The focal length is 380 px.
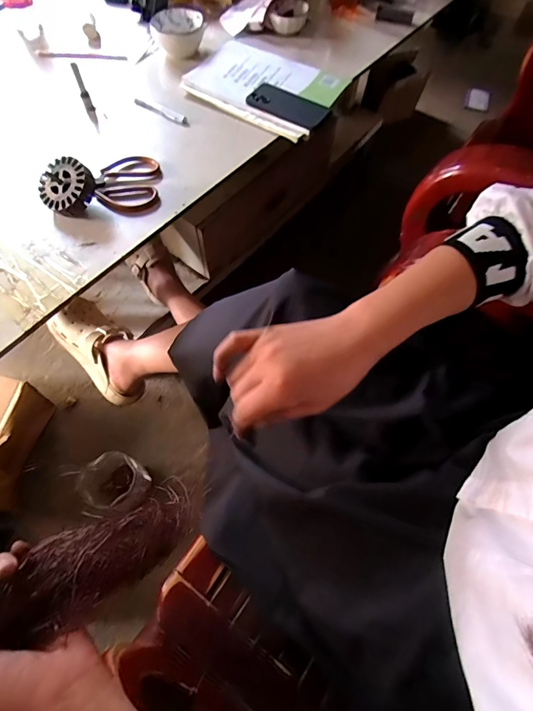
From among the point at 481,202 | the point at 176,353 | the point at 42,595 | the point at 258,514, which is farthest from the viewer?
the point at 176,353

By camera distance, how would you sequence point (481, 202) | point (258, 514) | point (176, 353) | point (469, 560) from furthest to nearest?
point (176, 353) → point (258, 514) → point (481, 202) → point (469, 560)

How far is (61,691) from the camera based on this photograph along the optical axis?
221 mm

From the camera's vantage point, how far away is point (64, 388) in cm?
93.1

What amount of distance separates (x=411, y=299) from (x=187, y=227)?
2.241 ft

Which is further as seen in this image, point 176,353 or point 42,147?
point 42,147

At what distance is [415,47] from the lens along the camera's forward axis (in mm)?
1313

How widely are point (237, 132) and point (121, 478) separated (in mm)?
743

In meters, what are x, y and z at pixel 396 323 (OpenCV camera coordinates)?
(0.104, -0.026, 0.308)

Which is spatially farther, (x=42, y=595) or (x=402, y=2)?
(x=402, y=2)

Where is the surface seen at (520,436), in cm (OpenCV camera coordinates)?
(19.7, 6.3, 29.5)

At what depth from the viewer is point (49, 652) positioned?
0.236 metres

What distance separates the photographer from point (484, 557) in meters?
0.287

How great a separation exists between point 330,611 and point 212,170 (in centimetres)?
69.1

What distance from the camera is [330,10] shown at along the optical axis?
3.066 feet

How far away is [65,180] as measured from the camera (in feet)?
1.957

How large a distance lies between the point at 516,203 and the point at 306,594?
1.559 ft

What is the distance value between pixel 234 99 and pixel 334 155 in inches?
20.92

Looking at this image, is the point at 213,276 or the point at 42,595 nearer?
the point at 42,595

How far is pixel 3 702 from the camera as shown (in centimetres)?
20.5

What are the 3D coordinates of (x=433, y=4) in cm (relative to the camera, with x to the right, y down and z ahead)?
(42.8, -90.1, 98.1)

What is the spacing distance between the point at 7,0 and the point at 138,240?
71.9 cm

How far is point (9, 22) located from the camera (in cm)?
85.2
